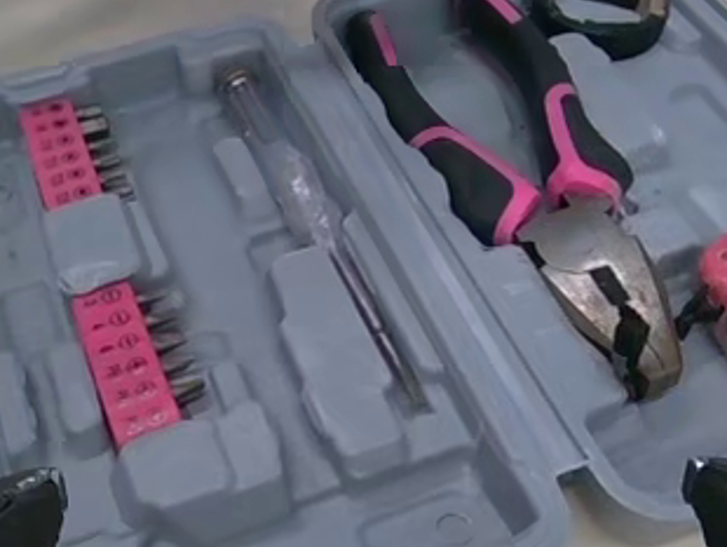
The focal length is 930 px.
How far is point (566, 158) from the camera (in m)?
0.241
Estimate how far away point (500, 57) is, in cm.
27.8
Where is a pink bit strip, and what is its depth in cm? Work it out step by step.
Pixel: (125, 362)
Opposite edges: (91, 375), (154, 350)
Size in pixels = √((154 - 91)² + (375 - 350)²) = 68 px
True size ≈ 1.6 cm
Distance from the camera = focal length × true size / size in pixels = 930 × 1.6 / 68 = 21.9 cm
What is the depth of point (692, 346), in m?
0.224
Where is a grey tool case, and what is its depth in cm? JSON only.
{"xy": [313, 527], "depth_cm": 20.1}
